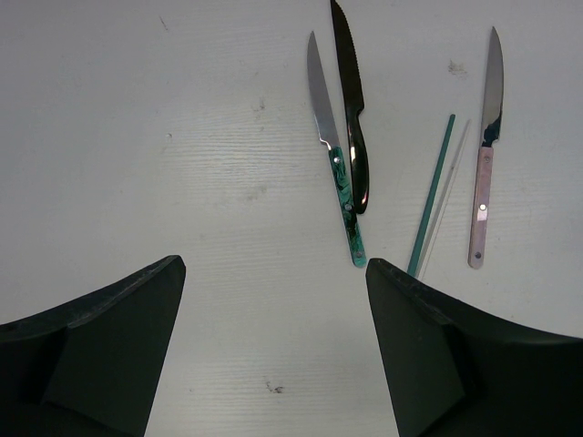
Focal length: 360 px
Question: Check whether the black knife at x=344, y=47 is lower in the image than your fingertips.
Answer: no

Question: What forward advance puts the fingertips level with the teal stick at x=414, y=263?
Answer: 10.4 cm

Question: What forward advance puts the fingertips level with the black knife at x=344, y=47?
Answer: 27.0 cm

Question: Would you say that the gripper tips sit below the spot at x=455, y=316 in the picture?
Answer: no

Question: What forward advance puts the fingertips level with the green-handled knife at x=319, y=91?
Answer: 23.8 cm

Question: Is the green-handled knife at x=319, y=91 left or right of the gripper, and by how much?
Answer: right by 3.5 cm

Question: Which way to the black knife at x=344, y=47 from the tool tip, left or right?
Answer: right

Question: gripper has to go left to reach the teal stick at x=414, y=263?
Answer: no

